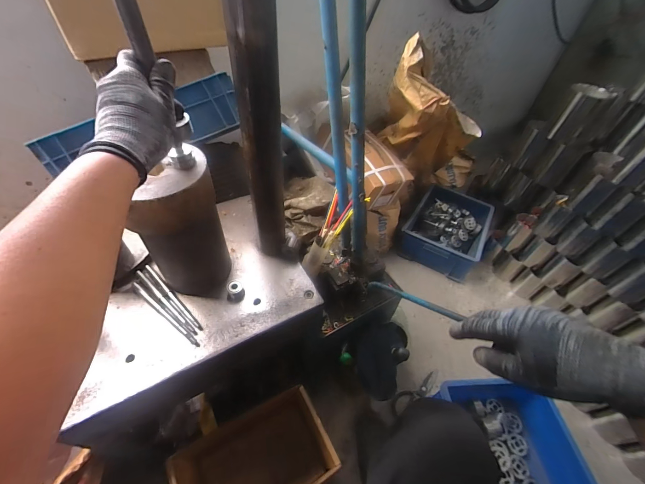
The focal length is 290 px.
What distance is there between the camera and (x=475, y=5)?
3.627 ft

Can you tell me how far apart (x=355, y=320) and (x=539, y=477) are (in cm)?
59.8

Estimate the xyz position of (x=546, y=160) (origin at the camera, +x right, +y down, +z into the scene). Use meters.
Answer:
(0.796, -0.288, 1.021)

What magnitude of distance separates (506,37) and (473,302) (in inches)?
46.65

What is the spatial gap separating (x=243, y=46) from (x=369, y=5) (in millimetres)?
862

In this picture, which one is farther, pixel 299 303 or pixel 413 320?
pixel 413 320

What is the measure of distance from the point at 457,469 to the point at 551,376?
20.9 cm

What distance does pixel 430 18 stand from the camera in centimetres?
108.9

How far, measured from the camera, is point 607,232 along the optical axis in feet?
2.613

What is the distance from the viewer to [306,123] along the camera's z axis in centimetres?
111.7

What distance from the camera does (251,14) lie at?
332 millimetres

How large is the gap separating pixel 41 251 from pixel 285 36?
1.002 meters

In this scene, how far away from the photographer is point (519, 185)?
1.140 metres

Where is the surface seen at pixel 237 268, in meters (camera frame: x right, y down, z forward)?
(-0.182, 0.056, 0.614)

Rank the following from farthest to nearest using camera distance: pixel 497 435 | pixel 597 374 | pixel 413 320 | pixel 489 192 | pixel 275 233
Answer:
pixel 489 192
pixel 413 320
pixel 497 435
pixel 275 233
pixel 597 374

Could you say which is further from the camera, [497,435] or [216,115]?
[497,435]

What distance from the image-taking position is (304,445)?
71.9 cm

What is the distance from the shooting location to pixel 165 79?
1.069ft

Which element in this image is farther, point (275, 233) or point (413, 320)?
point (413, 320)

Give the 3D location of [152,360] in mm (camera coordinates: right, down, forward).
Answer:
(-285, 198, 481)

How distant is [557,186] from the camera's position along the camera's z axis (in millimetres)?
1046

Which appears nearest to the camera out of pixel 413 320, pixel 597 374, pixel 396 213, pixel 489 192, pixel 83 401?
pixel 597 374

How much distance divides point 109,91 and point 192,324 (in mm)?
376
